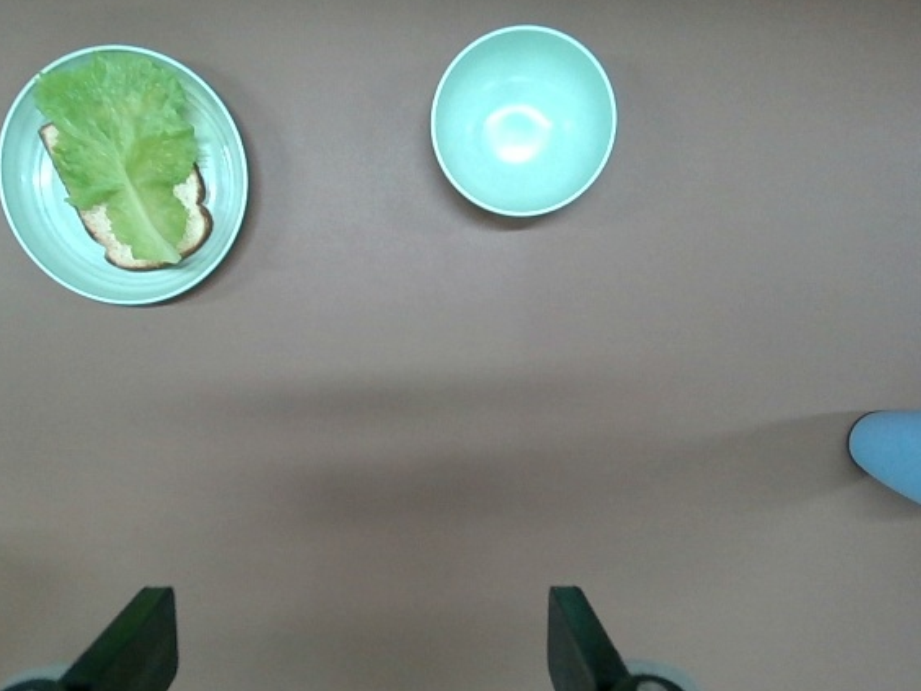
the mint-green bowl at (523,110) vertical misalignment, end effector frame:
Up 23.2 centimeters.
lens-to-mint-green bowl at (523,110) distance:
50.4 centimeters.
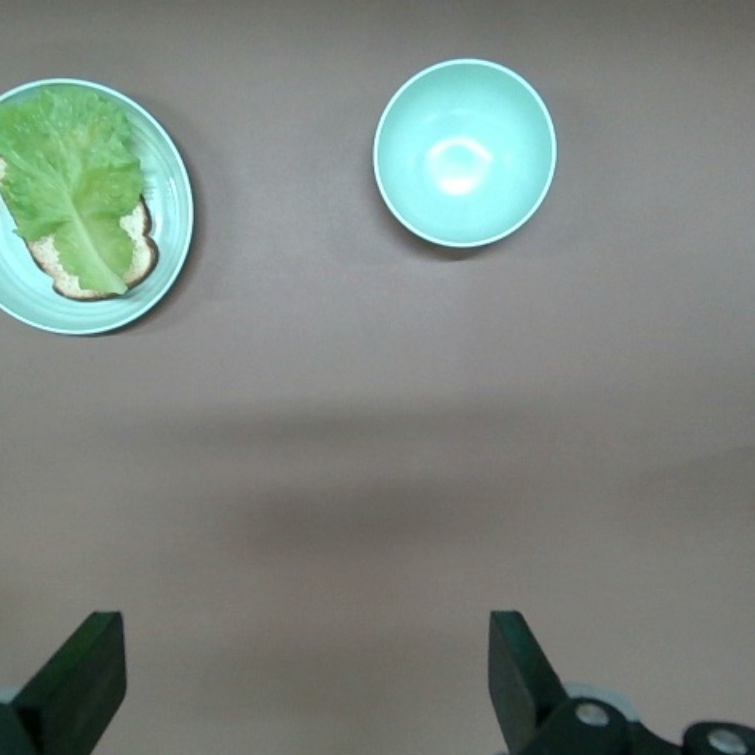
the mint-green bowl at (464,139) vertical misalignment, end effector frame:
Up 23.5 centimeters.
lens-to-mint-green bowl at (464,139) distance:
50.0 centimeters.
